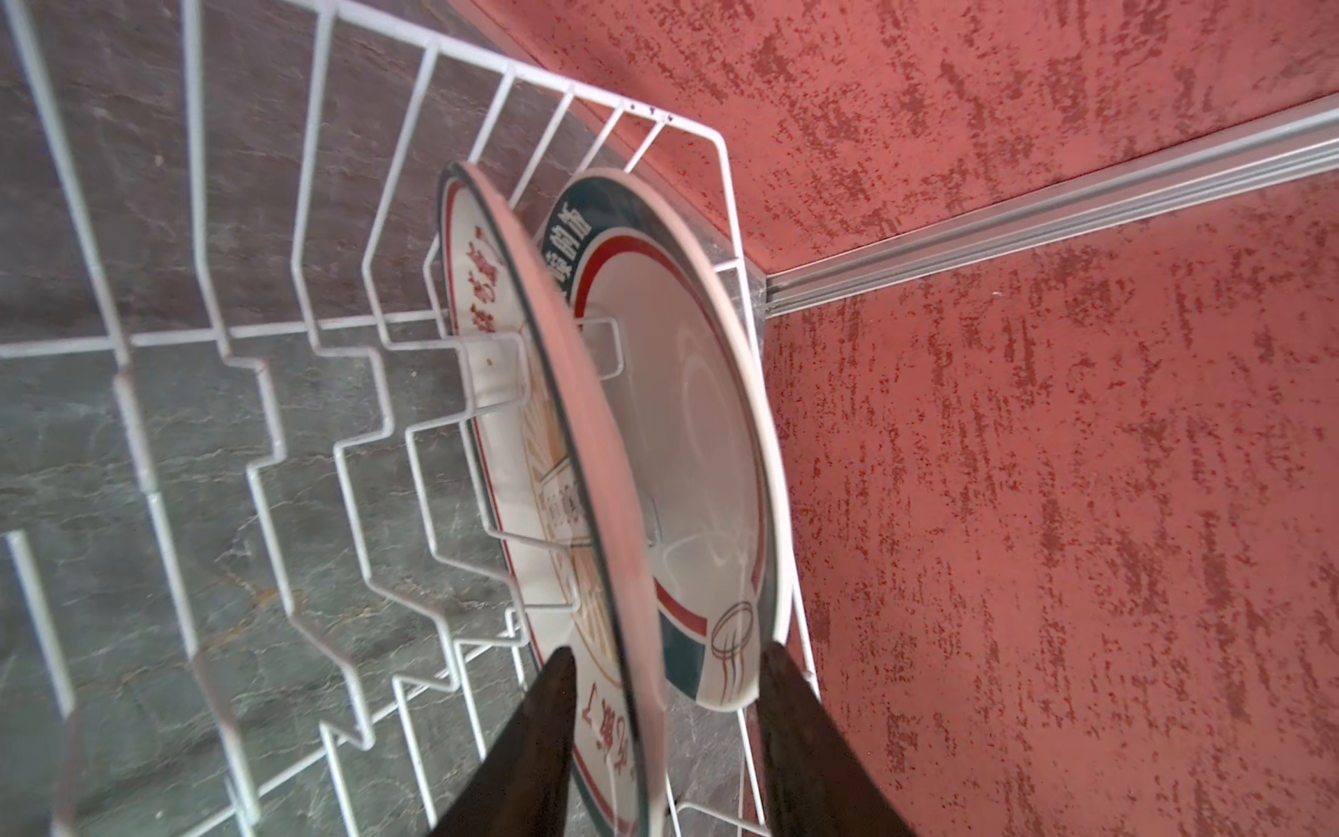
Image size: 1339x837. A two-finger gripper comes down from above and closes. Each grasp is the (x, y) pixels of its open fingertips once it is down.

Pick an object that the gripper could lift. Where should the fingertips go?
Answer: [[215, 648], [351, 587]]

